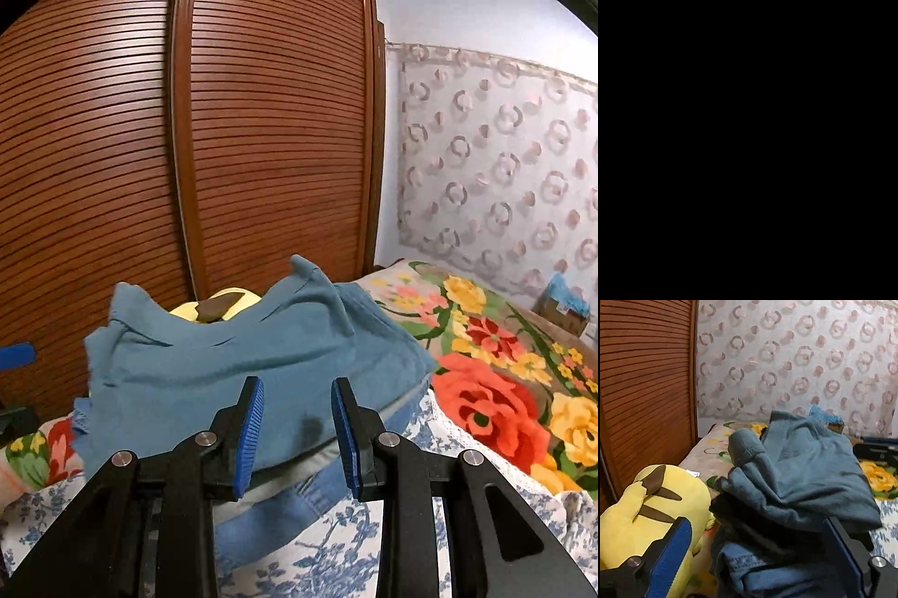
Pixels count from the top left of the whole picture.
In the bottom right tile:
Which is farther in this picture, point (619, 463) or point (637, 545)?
point (619, 463)

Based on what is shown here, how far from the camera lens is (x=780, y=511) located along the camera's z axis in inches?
6.00

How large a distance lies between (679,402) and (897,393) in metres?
2.074

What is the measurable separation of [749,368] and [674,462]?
1.301 metres

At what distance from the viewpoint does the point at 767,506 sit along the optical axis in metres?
0.155

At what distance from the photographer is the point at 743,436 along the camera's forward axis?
185mm

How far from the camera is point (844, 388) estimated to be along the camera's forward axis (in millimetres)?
1858

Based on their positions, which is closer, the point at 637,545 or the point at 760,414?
the point at 637,545

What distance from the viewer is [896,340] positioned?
1510 mm

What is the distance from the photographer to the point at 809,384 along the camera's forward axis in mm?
1908

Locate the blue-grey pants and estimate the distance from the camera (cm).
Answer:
[794, 498], 15.4 cm

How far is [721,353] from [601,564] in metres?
1.986

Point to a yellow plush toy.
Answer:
(648, 511)

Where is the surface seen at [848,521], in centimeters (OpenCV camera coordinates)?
(7.6, 5.4, 13.8)

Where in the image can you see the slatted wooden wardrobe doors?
(629, 378)

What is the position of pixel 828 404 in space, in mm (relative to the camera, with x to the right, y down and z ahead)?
(805, -464, 1953)

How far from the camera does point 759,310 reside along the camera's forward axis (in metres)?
1.663

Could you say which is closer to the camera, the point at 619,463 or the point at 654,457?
the point at 619,463

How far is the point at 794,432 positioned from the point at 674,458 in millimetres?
876

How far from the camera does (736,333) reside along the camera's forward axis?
1.787 meters
